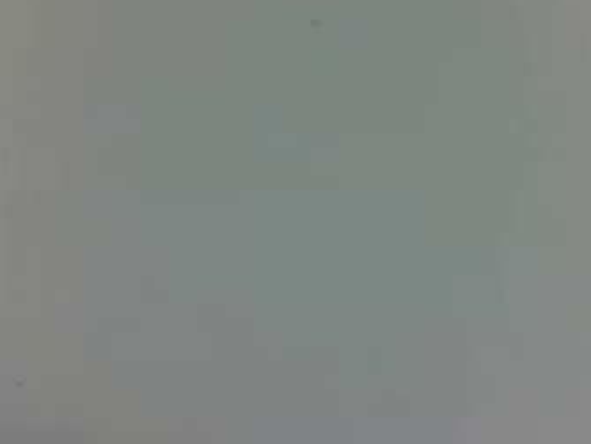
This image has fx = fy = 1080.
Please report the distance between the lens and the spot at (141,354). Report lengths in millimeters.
about 390 mm
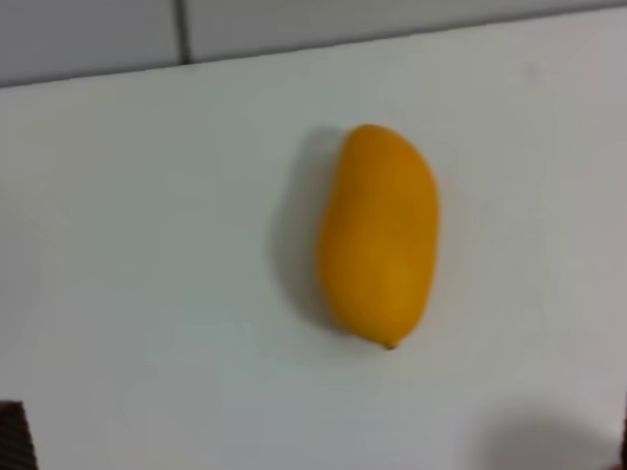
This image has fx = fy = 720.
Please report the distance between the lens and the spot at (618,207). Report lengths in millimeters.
about 429 mm
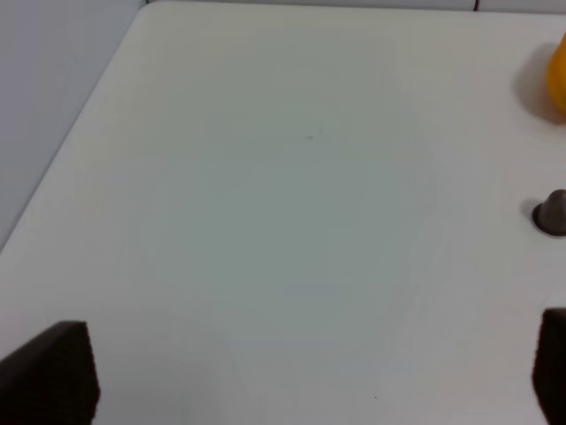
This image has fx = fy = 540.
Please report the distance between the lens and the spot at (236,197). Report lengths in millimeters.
about 450 mm
